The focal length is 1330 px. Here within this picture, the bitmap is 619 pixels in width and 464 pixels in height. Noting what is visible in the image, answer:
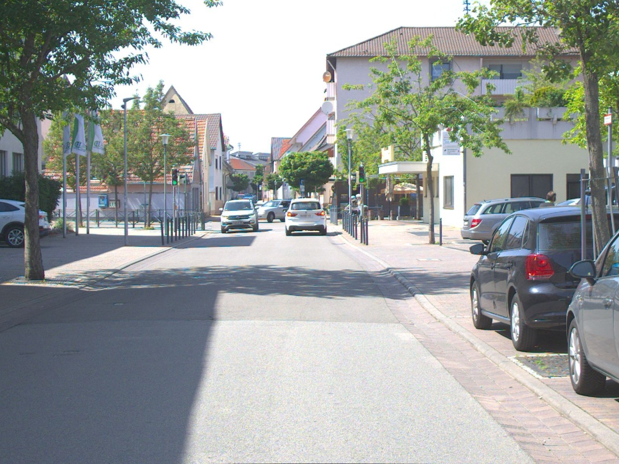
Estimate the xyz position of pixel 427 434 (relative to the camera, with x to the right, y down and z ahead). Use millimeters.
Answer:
(822, 1405, 9256)

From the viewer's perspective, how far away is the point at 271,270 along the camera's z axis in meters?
27.2

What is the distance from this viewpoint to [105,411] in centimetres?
1047

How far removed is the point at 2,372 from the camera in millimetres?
13187

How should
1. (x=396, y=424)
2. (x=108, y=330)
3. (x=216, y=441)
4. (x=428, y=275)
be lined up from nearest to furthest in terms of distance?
(x=216, y=441), (x=396, y=424), (x=108, y=330), (x=428, y=275)

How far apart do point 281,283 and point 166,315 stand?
5579mm

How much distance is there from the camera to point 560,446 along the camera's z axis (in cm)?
889

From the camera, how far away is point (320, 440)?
9.00 metres

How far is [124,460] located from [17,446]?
1.06 metres

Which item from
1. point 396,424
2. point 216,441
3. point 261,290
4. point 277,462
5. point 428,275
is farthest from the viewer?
point 428,275

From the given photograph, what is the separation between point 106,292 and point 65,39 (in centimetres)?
544

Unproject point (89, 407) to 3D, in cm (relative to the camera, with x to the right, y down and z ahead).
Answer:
(-177, 141, 1070)

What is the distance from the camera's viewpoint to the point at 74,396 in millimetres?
11363

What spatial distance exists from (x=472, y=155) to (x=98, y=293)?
124ft

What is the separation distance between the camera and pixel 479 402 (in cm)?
1072

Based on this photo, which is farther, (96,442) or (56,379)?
(56,379)

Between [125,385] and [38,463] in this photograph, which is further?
[125,385]

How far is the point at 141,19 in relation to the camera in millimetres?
25745

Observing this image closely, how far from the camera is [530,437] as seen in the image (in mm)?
9186

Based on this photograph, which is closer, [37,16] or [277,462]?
[277,462]

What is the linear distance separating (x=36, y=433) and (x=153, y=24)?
64.4 feet

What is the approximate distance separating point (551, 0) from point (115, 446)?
207 inches

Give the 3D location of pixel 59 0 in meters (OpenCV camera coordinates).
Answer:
(-4.58, -4.21, 24.26)
